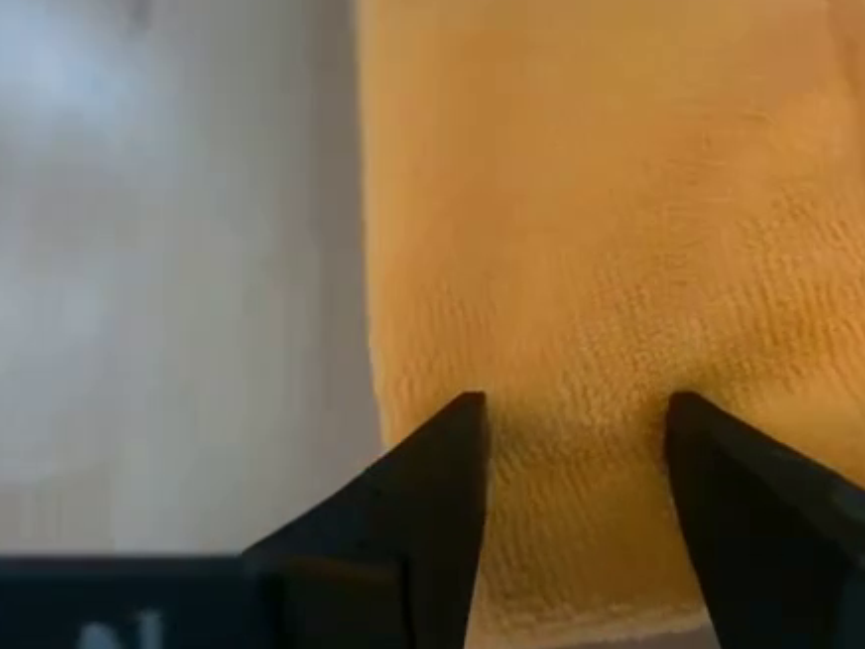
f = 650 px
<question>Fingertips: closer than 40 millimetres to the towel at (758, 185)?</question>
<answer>no</answer>
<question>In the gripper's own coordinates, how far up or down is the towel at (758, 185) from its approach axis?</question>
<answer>up by 38 millimetres</answer>
